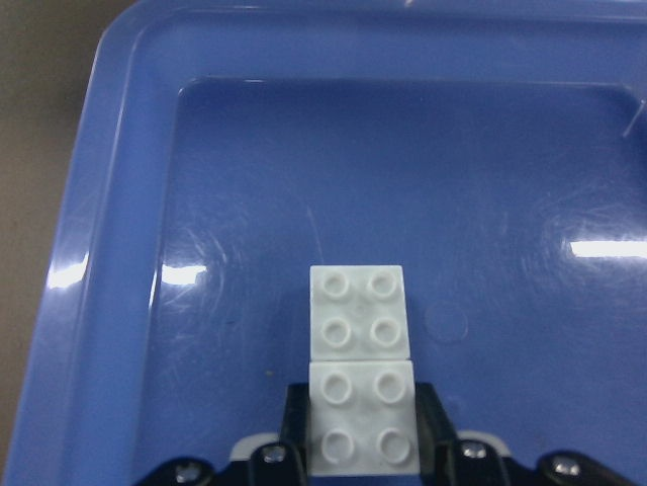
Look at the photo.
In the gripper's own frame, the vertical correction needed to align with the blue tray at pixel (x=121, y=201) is 7.1 cm up.
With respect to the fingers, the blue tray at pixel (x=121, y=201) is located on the left.
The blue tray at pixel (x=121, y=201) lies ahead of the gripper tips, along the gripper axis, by 1.9 cm.
